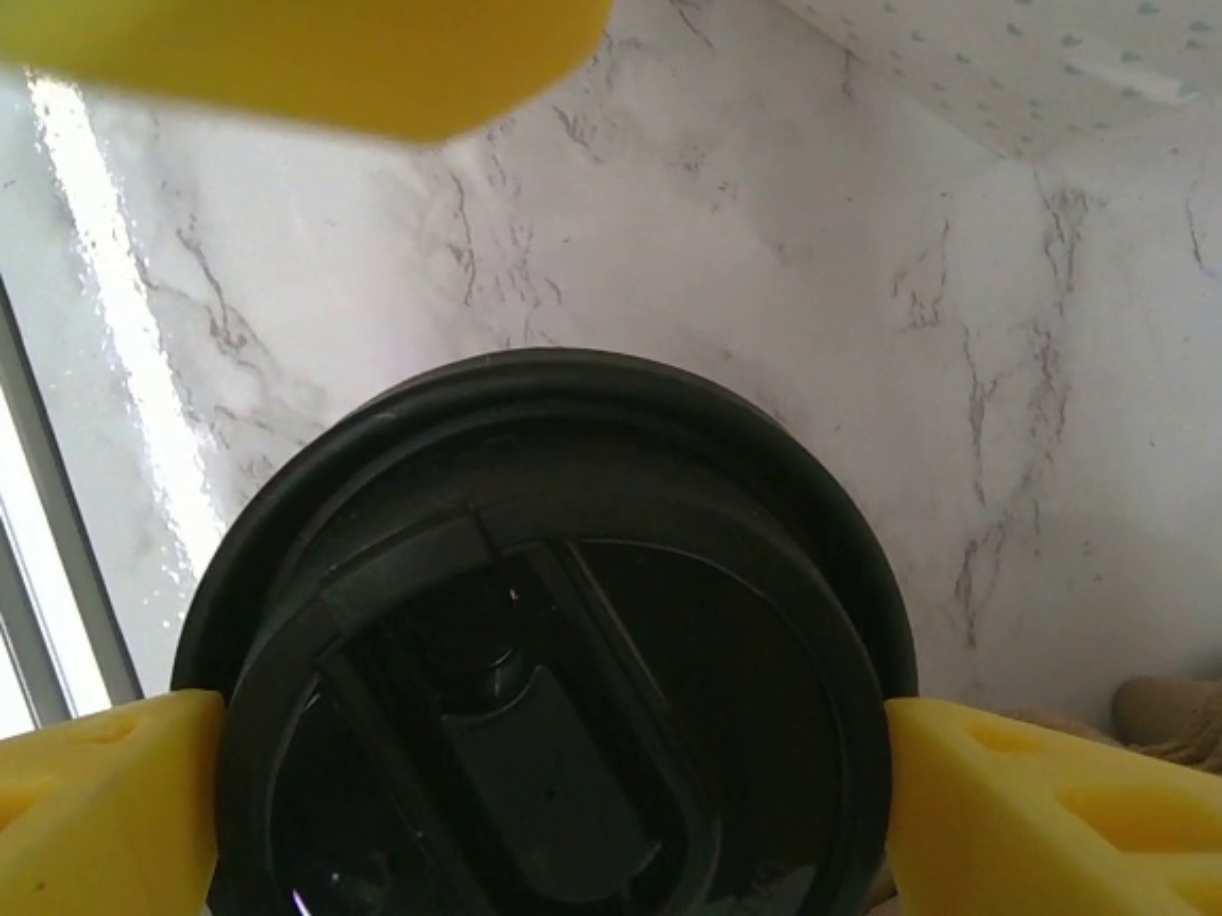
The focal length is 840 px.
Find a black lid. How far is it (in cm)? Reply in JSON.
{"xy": [528, 634], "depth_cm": 8.0}
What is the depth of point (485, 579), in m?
0.08
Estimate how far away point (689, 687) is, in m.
0.08
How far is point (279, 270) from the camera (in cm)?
19.8
